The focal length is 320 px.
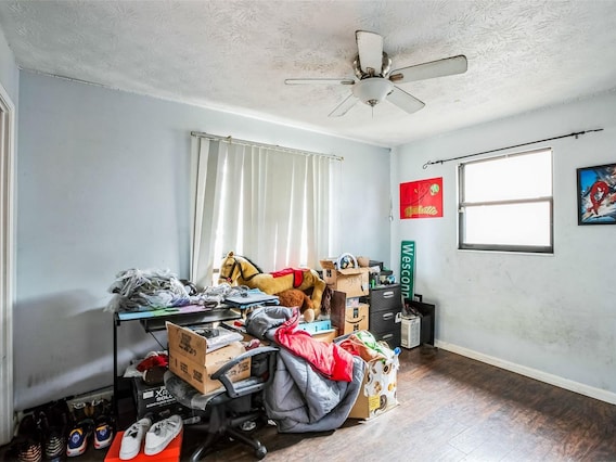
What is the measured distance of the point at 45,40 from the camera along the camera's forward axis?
1876mm

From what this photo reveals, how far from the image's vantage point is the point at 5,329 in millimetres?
1989

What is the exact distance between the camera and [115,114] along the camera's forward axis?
250 centimetres

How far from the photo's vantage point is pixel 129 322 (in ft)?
8.35

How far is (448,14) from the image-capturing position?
1.61m

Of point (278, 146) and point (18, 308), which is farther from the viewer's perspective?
point (278, 146)

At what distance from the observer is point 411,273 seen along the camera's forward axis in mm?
3948

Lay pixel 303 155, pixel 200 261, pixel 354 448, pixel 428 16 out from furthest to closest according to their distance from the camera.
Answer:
1. pixel 303 155
2. pixel 200 261
3. pixel 354 448
4. pixel 428 16

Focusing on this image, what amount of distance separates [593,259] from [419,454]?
6.80 ft

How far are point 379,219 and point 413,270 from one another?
29.8 inches

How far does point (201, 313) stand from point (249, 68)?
5.56ft

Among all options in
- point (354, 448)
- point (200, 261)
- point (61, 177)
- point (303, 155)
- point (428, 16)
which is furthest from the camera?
point (303, 155)

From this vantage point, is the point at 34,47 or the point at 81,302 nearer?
the point at 34,47

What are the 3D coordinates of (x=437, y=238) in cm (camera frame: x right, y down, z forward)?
(149, 8, 370)

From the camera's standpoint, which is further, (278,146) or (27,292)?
(278,146)

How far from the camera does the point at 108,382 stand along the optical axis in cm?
246

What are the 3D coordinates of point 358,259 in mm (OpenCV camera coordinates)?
(534, 304, 3408)

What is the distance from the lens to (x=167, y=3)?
61.4 inches

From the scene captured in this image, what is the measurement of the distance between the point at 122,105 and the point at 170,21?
1.11 meters

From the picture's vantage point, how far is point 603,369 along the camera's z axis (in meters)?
2.50

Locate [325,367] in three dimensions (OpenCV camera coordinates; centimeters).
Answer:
(11, 85, 202)

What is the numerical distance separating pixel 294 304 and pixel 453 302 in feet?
6.05

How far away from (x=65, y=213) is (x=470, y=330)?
3.77m
